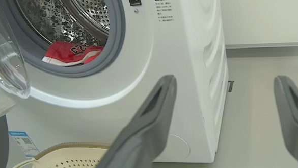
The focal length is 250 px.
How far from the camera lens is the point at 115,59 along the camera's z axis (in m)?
0.590

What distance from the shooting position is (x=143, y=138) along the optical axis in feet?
0.283

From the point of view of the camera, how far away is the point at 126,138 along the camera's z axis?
87mm

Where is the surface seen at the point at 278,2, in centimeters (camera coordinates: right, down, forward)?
(51.5, -33.4, 93.0)

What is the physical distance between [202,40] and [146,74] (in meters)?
0.151

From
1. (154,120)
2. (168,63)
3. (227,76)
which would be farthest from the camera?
(227,76)

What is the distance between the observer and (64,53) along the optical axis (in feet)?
2.289

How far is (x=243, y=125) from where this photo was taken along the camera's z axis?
2.581 feet

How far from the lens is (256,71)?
104.3 centimetres

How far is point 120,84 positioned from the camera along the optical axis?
0.620 metres

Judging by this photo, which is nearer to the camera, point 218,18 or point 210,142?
point 210,142

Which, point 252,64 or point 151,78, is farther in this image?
point 252,64

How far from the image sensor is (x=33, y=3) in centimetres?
71.8

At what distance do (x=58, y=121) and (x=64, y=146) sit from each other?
0.073 metres

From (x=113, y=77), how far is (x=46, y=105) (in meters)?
0.210

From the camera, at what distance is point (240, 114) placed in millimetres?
834

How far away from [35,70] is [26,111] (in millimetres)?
131

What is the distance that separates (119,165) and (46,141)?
0.790 metres

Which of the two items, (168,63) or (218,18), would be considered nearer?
(168,63)

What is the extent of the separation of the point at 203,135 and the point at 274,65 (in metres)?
0.637

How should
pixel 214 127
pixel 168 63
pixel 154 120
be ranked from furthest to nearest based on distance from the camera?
pixel 214 127
pixel 168 63
pixel 154 120

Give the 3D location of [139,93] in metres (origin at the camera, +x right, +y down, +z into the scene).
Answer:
(-0.021, 0.020, 0.598)

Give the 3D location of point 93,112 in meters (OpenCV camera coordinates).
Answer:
(-0.132, 0.070, 0.679)
